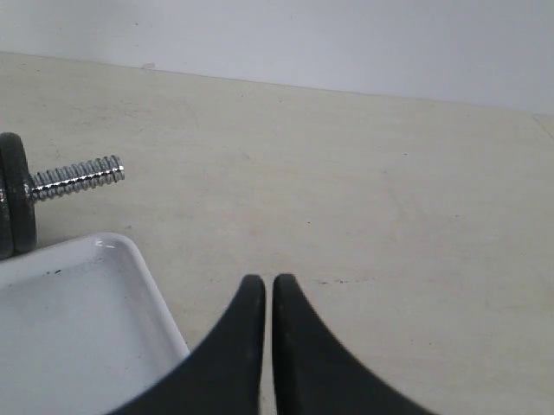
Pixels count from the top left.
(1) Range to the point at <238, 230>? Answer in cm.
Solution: 39.5 cm
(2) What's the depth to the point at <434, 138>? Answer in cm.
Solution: 57.6 cm
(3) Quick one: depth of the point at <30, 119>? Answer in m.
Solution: 0.519 m
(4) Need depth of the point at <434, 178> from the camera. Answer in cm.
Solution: 49.7 cm
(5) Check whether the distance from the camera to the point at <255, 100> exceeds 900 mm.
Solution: no
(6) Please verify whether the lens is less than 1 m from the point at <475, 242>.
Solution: yes
